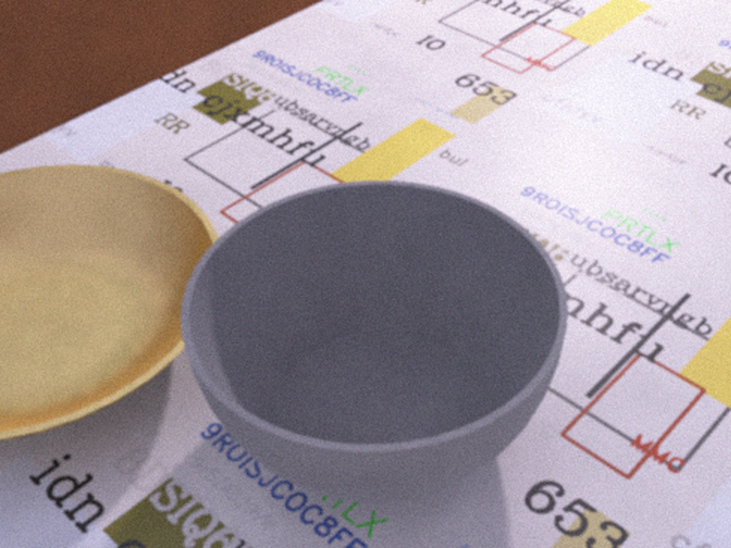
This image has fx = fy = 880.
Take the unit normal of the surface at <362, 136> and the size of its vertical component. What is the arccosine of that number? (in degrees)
0
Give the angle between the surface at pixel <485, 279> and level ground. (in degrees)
71
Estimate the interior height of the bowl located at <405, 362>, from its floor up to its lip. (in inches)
2
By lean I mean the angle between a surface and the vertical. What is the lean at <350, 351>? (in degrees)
90
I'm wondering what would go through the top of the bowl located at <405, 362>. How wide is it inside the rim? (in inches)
5
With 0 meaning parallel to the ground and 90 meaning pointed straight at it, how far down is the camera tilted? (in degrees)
42
